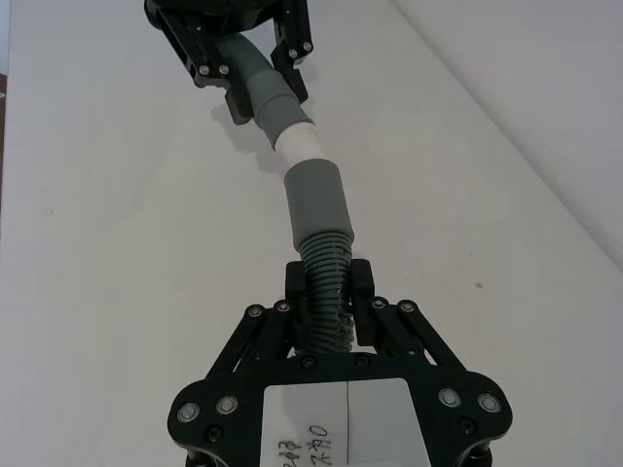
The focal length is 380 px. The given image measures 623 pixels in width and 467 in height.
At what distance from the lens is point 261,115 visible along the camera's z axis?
193 millimetres

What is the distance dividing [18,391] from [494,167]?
1.264ft

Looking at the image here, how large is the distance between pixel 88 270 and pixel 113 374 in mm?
73

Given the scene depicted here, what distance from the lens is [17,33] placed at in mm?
366

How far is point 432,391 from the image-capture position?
104 mm

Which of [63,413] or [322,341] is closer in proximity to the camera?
[322,341]

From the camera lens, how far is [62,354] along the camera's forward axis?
22.2 cm

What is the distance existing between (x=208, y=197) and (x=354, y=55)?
9.39 inches

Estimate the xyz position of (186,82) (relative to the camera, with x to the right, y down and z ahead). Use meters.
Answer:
(-0.119, -0.142, 0.358)

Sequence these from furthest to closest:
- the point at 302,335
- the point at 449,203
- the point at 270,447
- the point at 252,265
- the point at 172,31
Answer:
1. the point at 449,203
2. the point at 252,265
3. the point at 172,31
4. the point at 302,335
5. the point at 270,447

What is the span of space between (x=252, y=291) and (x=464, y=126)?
0.264 m

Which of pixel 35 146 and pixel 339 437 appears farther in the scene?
pixel 35 146

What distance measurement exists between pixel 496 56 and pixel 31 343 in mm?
478

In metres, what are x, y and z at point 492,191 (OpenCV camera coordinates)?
(0.156, -0.037, 0.332)

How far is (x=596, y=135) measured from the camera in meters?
0.341

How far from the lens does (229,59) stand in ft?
0.665

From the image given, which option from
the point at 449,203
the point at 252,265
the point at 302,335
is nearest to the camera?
the point at 302,335

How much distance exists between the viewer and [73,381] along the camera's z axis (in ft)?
0.704

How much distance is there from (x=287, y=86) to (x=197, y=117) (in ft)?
0.537

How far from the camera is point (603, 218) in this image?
33.9 cm

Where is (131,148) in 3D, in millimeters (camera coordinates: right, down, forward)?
(-147, -69, 309)

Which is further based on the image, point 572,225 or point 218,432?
point 572,225

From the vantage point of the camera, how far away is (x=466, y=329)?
26.0cm
